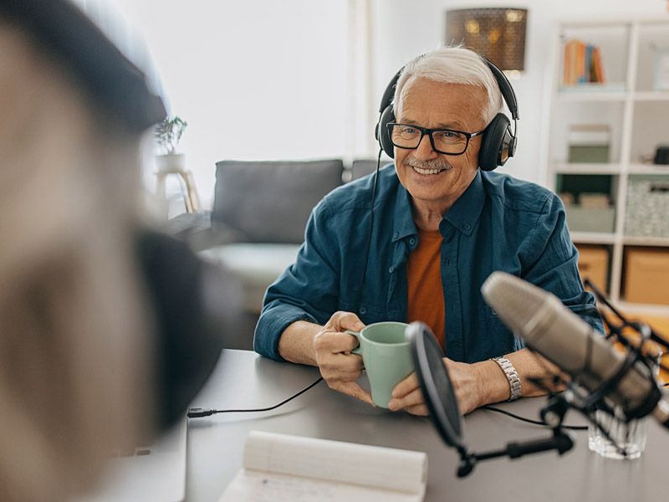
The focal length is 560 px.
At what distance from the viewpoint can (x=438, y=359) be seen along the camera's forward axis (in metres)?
0.52

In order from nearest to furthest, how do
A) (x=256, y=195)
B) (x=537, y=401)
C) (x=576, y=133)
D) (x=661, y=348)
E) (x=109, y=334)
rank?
(x=109, y=334) < (x=661, y=348) < (x=537, y=401) < (x=256, y=195) < (x=576, y=133)

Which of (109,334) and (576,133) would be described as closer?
(109,334)

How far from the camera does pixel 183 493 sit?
567 mm

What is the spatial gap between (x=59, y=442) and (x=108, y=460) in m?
0.03

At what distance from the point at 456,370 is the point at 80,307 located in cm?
65

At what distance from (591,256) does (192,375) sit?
352cm

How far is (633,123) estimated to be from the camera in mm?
3610

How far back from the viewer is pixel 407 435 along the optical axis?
728 mm

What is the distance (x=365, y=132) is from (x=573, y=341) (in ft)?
11.9

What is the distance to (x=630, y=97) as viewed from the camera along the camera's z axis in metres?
3.26

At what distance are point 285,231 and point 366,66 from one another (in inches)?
60.8

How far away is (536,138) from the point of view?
3.96m

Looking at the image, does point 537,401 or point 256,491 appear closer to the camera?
point 256,491

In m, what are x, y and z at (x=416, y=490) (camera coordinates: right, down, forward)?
(0.08, 0.24, 0.56)

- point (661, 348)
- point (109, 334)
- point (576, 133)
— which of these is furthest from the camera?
point (576, 133)

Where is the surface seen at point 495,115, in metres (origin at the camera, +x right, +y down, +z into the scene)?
(0.34, -0.28, 1.19)

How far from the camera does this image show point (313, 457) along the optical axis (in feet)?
1.93

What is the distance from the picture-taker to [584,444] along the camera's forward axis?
0.70 meters

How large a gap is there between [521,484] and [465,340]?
542 millimetres

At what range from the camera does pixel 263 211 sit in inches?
115

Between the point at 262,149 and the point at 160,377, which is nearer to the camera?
the point at 160,377

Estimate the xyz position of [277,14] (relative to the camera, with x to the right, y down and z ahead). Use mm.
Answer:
(-376, -1549, 3681)
